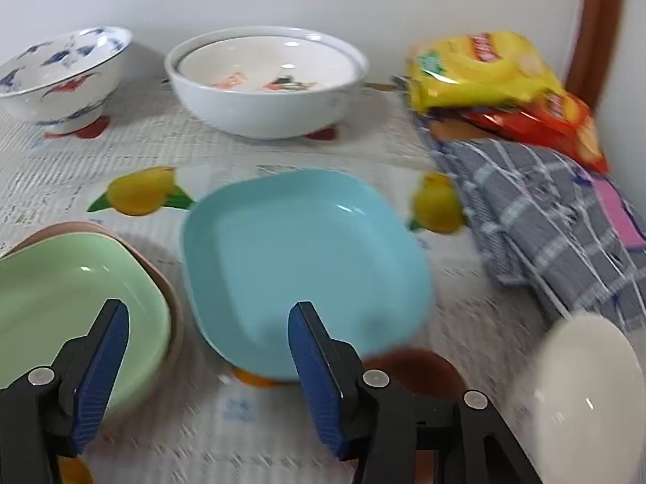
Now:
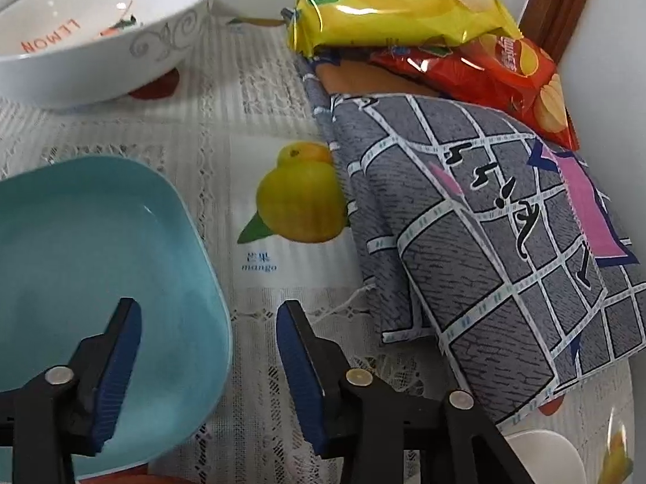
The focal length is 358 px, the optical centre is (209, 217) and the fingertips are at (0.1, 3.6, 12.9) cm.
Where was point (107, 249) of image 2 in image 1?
[331, 230]
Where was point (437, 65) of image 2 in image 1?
[508, 119]
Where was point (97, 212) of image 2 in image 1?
[320, 206]
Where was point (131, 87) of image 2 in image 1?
[318, 128]
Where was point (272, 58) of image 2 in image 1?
[395, 115]
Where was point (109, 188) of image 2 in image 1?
[328, 191]
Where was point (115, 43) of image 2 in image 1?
[314, 94]
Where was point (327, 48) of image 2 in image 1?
[433, 109]
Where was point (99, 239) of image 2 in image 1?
[325, 224]
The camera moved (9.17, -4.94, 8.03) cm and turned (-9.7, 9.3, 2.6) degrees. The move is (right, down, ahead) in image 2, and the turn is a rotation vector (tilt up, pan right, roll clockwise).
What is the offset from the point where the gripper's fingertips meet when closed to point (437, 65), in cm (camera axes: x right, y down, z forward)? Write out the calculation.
Same point in image 1: (508, 119)
Lens distortion: too large to triangulate
Estimated depth ≈ 22.3 cm
Right of the camera ≈ 18.1 cm
Down from the camera ≈ -12.1 cm
From the fingertips = (right, down, depth) - fingertips = (18.1, -12.1, 22.3) - (0.1, 3.6, 12.9) = (18.0, -15.7, 9.4) cm
Between the fingers? no
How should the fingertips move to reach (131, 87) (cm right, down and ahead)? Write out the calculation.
Same point in image 1: (318, 128)
Lens distortion: too large to triangulate
Estimated depth ≈ 21.0 cm
Right of the camera ≈ -4.8 cm
Down from the camera ≈ -8.2 cm
From the fingertips = (right, down, depth) - fingertips = (-4.8, -8.2, 21.0) - (0.1, 3.6, 12.9) = (-4.9, -11.8, 8.1) cm
Between the fingers? no
